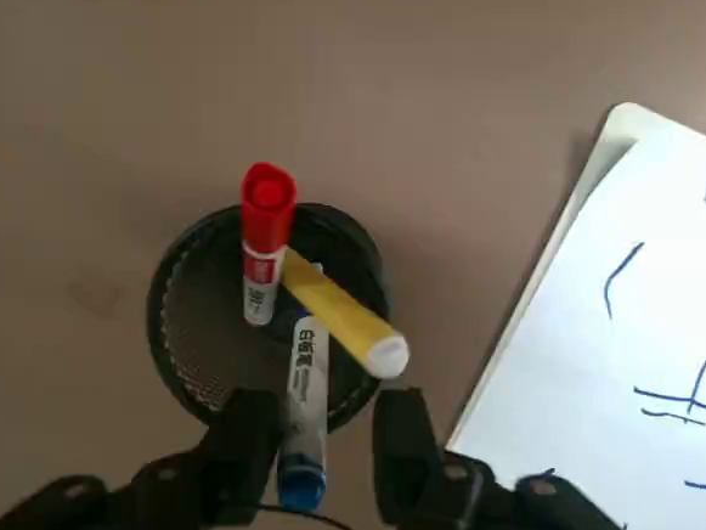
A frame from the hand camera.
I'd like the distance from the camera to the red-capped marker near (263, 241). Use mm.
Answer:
134 millimetres
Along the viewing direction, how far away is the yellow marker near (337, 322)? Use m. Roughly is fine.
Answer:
0.15 metres
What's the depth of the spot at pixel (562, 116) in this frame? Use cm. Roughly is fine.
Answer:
24 centimetres
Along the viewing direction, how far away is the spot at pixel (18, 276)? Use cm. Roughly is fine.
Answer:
27 centimetres
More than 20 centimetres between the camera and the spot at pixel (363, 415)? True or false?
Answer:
true
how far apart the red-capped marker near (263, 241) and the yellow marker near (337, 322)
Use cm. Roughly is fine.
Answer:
4 centimetres
